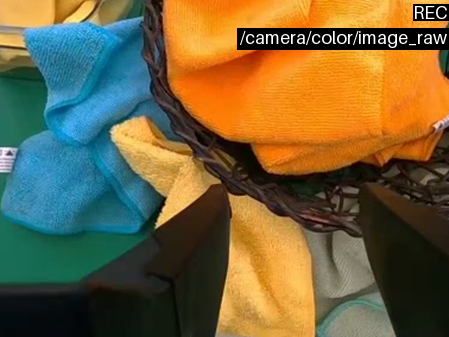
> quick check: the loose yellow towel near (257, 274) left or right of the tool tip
Left
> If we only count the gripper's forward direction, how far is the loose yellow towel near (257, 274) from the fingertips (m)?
0.142 m
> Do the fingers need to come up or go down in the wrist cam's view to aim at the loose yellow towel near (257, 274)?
Down
